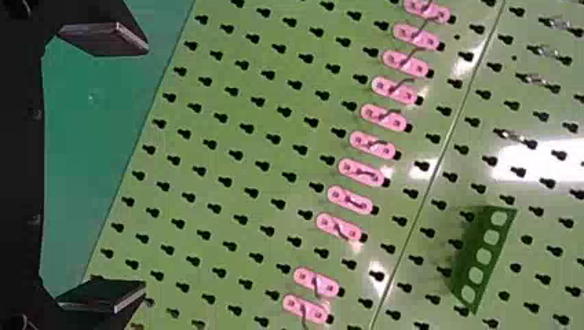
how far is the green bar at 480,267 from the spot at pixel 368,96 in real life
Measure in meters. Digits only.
0.297
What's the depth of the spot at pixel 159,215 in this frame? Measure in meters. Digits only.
0.499
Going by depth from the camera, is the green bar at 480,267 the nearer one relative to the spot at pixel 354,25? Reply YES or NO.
YES
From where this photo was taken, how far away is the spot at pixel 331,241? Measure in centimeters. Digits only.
47.9
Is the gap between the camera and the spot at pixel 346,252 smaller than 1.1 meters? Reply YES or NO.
YES
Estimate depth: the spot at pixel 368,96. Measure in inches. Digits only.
18.8
